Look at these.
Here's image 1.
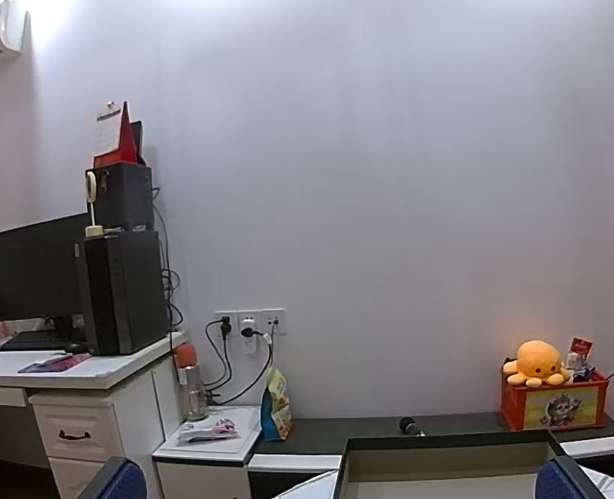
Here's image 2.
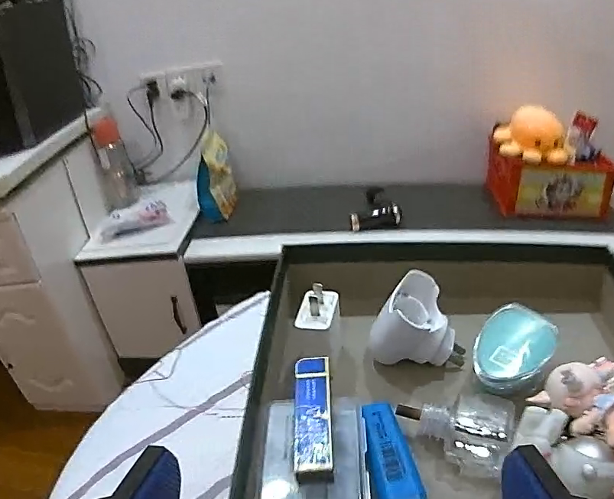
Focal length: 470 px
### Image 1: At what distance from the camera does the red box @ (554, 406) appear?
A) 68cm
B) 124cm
B

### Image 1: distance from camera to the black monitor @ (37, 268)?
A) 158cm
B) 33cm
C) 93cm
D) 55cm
A

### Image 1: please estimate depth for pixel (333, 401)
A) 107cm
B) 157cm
B

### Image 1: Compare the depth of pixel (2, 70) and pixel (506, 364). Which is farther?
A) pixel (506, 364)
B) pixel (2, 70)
B

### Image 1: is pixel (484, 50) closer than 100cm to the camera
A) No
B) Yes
A

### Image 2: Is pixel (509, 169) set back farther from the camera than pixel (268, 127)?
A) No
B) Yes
A

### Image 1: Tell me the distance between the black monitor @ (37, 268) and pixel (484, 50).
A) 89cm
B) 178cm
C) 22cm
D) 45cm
B

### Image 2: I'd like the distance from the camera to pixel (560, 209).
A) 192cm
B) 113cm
B

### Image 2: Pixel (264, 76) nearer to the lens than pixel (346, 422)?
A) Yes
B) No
B

